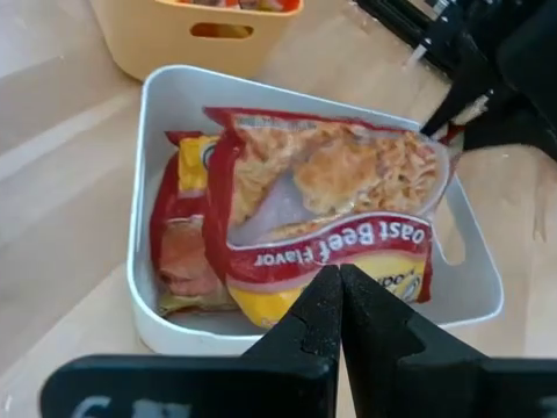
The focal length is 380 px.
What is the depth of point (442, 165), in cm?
18.1
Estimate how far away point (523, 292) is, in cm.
35.0
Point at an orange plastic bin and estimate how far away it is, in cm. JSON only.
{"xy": [150, 27], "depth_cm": 23.2}
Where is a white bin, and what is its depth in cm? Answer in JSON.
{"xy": [183, 87], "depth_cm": 20.0}
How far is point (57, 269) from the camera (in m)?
0.20
